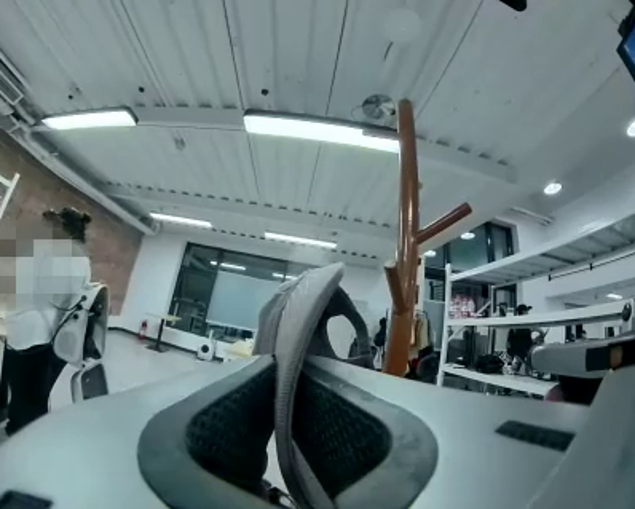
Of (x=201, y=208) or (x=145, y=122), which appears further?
(x=201, y=208)

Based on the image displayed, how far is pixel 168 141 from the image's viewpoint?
2.28 meters

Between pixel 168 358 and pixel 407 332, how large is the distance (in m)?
4.88

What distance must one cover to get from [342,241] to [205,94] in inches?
140.00

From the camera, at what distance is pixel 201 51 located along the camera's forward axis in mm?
1280

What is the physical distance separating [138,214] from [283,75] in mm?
4328

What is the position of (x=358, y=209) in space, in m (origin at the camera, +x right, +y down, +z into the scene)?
(0.600, -0.646, 3.505)

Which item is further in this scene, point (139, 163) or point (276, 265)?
point (276, 265)

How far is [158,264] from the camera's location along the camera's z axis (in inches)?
185.31

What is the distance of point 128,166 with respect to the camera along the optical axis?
2.81m

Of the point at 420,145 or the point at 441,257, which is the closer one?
the point at 420,145

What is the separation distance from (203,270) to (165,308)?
1211mm

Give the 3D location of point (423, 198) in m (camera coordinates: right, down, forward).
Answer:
(1.357, -0.690, 2.970)

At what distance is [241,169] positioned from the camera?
2.79m

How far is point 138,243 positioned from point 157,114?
413.7 centimetres

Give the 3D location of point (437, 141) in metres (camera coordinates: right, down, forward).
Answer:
(1.120, -1.003, 2.006)

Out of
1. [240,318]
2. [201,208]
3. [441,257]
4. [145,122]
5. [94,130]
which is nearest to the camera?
[145,122]

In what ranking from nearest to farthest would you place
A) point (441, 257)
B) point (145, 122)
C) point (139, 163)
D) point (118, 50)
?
point (118, 50) < point (145, 122) < point (139, 163) < point (441, 257)

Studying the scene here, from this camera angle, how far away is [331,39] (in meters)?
1.23

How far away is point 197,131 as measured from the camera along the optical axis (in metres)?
2.13

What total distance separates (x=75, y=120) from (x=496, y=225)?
8.56 metres

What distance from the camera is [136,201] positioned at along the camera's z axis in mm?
3819

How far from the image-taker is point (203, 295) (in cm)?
492.7
